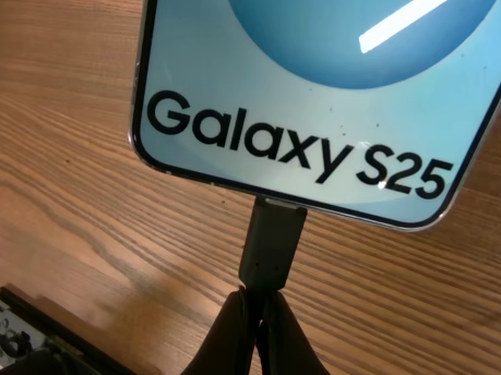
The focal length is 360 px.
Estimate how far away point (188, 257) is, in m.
0.332
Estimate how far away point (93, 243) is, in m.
0.380
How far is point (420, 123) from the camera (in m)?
0.069
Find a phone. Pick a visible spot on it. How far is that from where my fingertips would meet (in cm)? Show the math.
Where the fingertips would meet: pixel (256, 307), depth ≈ 9.5 cm
Phone: pixel (322, 87), depth ≈ 6.8 cm
Forward = object depth - fingertip depth = 6.8 - 9.5 = -2.7 cm
Right of the fingertips ≈ 1.3 cm
Down from the fingertips ≈ -5.2 cm
Distance = √(forward² + right² + down²) = √((-2.7)² + 1.3² + (-5.2)²) = 6.0 cm
